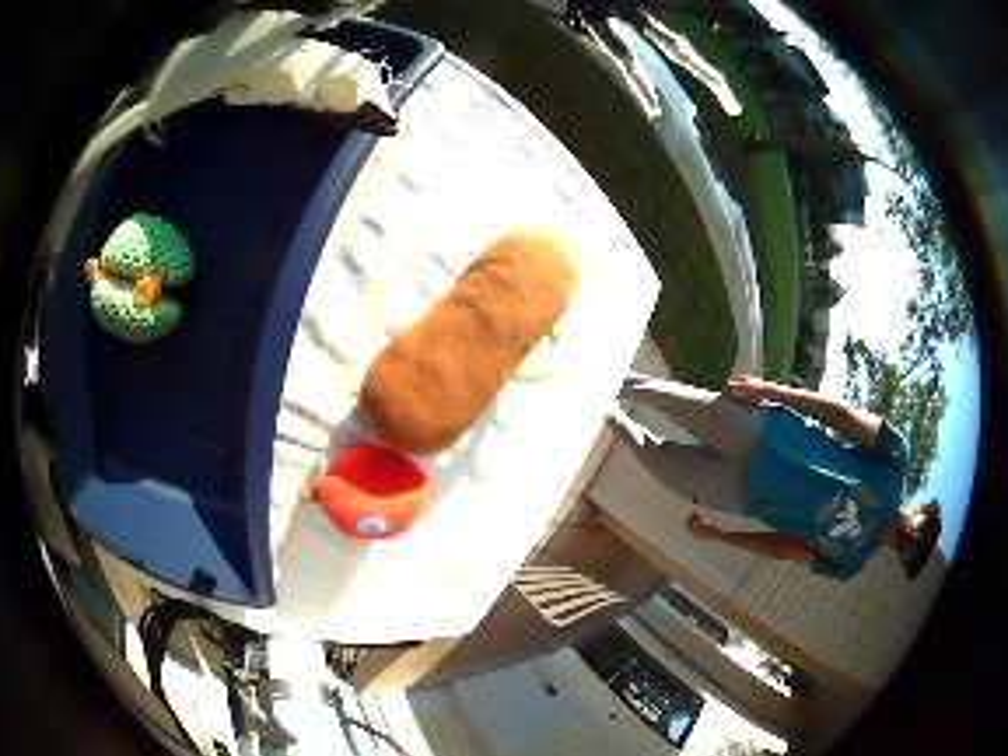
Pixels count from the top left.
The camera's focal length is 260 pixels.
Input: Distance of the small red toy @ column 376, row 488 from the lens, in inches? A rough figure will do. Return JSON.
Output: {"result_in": 7}
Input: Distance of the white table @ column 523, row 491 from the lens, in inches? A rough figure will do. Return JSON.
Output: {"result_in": 13}
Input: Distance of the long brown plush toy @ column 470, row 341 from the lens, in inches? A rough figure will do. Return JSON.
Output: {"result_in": 6}
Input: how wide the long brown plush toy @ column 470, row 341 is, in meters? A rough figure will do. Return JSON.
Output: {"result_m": 0.07}
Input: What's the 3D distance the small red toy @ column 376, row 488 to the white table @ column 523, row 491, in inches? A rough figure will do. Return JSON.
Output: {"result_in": 8}
